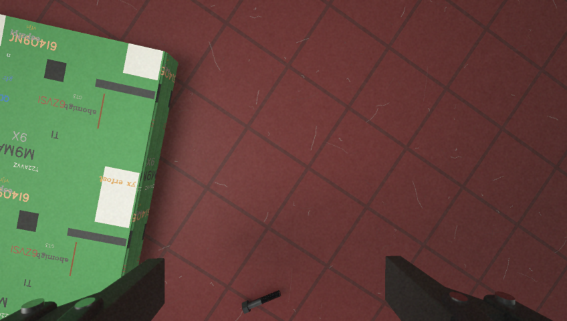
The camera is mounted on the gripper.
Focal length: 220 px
**Question:** How far from the camera would you say the book @ [75, 158] is? Roughly is fine. Write numbers in words.
**Answer:** Twelve centimetres.

**Question:** How much distance separates the camera from the bolt @ [259, 301]? Roughly is fine. Write numbers in words.
**Answer:** Fourteen centimetres.

**Question:** Camera-to-point at [257, 234] range? Roughly is fine. Write numbers in words.
**Answer:** Fourteen centimetres.

